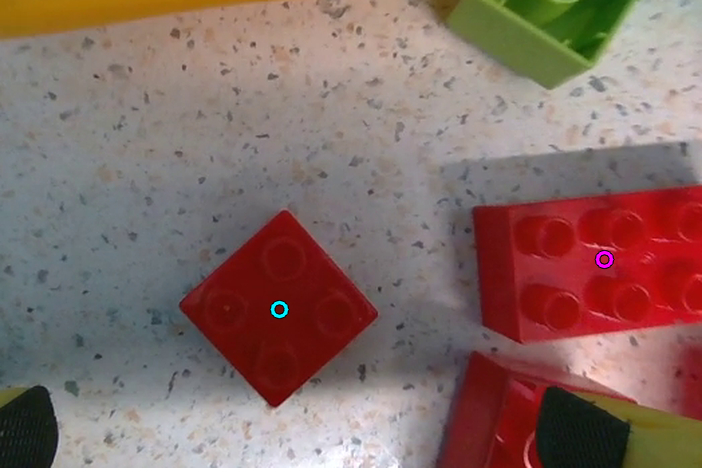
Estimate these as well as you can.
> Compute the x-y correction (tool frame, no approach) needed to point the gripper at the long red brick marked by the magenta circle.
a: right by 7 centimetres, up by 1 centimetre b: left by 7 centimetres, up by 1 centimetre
a: right by 7 centimetres, up by 1 centimetre
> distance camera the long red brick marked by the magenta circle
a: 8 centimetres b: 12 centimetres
b: 12 centimetres
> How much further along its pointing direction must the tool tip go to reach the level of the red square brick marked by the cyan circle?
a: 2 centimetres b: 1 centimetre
a: 2 centimetres
